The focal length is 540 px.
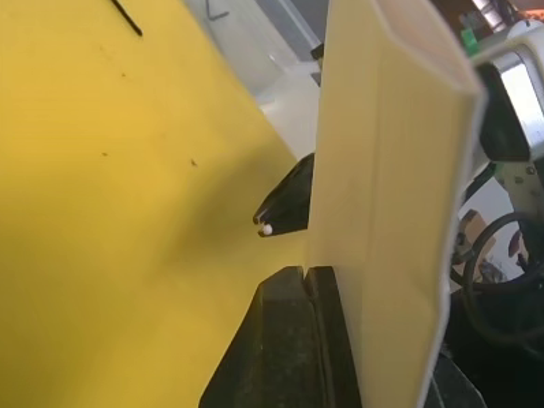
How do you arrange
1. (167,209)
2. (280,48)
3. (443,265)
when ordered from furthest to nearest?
(280,48) > (167,209) > (443,265)

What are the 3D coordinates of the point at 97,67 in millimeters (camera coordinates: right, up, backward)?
(-95, 75, -301)

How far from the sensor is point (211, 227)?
297mm

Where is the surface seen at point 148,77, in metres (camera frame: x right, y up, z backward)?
(-0.075, 0.078, -0.337)

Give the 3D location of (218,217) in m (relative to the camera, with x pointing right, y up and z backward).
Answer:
(-0.030, -0.008, -0.308)

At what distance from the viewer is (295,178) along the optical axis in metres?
0.262

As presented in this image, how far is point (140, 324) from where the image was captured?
0.716ft

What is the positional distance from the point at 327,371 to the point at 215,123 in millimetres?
324

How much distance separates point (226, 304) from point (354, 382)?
0.214 m

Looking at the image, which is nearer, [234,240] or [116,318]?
[116,318]

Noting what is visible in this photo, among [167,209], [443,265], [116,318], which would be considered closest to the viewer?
[443,265]

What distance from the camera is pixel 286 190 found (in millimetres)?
262

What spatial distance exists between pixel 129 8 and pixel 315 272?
0.336 meters

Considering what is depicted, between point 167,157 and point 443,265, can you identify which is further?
point 167,157

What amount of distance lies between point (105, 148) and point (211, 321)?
9.9cm

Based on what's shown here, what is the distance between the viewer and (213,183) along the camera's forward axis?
1.072 ft

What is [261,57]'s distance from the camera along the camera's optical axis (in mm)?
537

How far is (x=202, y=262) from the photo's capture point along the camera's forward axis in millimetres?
274

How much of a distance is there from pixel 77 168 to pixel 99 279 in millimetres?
56

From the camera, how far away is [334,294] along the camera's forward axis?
0.073m

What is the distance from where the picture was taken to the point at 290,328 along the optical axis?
0.221 feet

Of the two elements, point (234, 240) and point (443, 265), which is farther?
point (234, 240)

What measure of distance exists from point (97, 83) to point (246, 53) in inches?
9.66
